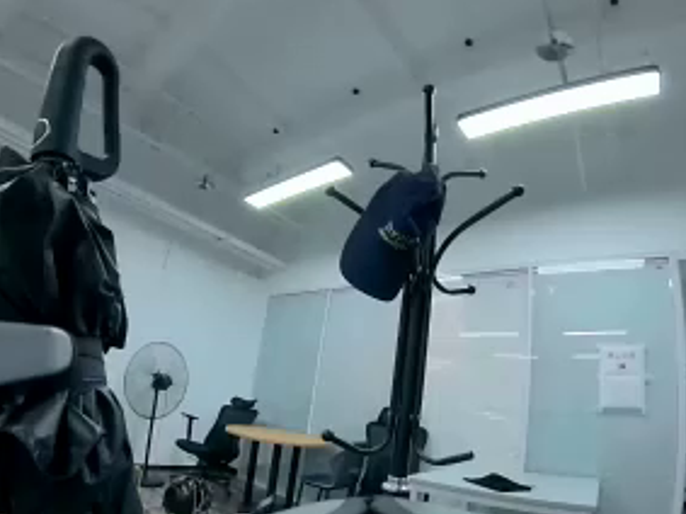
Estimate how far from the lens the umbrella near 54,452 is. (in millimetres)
Depth: 129 mm.
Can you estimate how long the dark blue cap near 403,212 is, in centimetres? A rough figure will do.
It comes to about 23 cm.
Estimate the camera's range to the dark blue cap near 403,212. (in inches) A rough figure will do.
Roughly 23 in.
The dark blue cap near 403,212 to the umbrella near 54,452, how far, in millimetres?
540 mm
